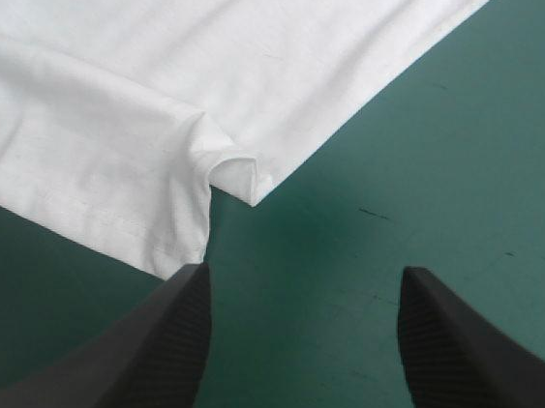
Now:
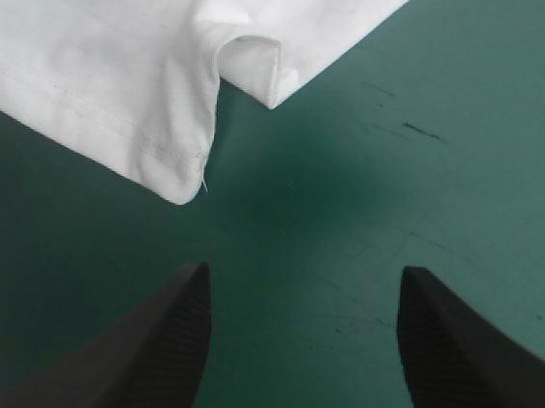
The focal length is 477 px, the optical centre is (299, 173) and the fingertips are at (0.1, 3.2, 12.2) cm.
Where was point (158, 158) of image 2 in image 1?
[167, 253]
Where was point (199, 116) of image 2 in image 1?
[197, 218]
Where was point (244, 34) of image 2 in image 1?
[228, 158]
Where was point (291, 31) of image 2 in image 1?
[264, 147]
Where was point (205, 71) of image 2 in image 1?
[200, 187]
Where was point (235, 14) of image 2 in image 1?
[221, 141]
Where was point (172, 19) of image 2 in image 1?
[173, 146]
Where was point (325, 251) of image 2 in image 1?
[306, 317]
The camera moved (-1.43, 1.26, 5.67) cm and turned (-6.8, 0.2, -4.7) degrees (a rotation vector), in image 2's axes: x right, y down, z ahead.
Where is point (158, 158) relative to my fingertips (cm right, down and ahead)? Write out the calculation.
In image 1: (167, 253)
Lens distortion: small
With the camera's turn undone = (167, 253) rotated by (6.8, -0.2, 4.7) degrees = (163, 185)
Shift in y = 185 − 158 = 27 px
Pixels from centre = 185 − 173 = 12 px
Depth = (focal length × move down − pixels from centre × move ahead) ÷ shift = (477 × 1.26 − 12 × 5.67) ÷ 27 = (601.02 − 68.04) ÷ 27 = 532.98 ÷ 27 = 19.7 cm
Right of the camera = (x − centre x) × depth ÷ focal length = (158 − 299) × 19.7 ÷ 477 = -5.8 cm
Down from the camera = (y − centre y) × depth ÷ focal length = (158 − 173) × 19.7 ÷ 477 = -0.6 cm
Offset = (right, down, depth) − fingertips = (-5.8, -0.6, 19.7) − (0.1, 3.2, 12.2) = (-5.9, -3.8, 7.5) cm
Between the fingers? no
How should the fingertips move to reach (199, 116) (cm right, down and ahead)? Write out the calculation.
In image 1: (197, 218)
Lens distortion: small
With the camera's turn undone = (197, 218) rotated by (6.8, -0.2, 4.7) degrees = (195, 153)
Shift in y = 153 − 116 = 37 px
Pixels from centre = 153 − 173 = -20 px
Depth = (focal length × move down − pixels from centre × move ahead) ÷ shift = (477 × 1.26 − (-20) × 5.67) ÷ 37 = (601.02 − (-113.4)) ÷ 37 = 714.42 ÷ 37 = 19.3 cm
Right of the camera = (x − centre x) × depth ÷ focal length = (199 − 299) × 19.3 ÷ 477 = -4.0 cm
Down from the camera = (y − centre y) × depth ÷ focal length = (116 − 173) × 19.3 ÷ 477 = -2.3 cm
Offset = (right, down, depth) − fingertips = (-4.0, -2.3, 19.3) − (0.1, 3.2, 12.2) = (-4.1, -5.5, 7.1) cm
Between the fingers? no
